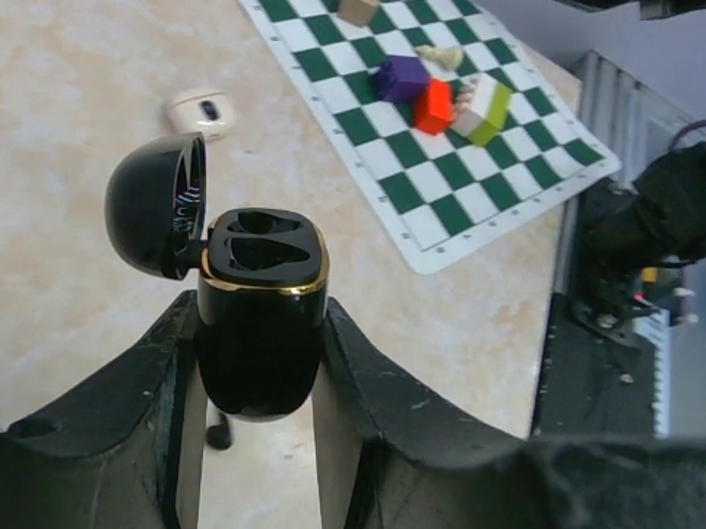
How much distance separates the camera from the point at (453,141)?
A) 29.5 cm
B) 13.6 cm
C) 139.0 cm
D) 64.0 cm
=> D) 64.0 cm
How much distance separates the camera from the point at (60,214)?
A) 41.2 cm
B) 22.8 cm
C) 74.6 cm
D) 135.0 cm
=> A) 41.2 cm
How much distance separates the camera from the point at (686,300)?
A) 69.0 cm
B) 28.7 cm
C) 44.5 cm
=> A) 69.0 cm
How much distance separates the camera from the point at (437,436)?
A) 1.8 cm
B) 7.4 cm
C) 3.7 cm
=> B) 7.4 cm
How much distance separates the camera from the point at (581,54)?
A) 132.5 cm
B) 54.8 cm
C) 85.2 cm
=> C) 85.2 cm
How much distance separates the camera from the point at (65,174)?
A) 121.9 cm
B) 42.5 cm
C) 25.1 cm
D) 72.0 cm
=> B) 42.5 cm
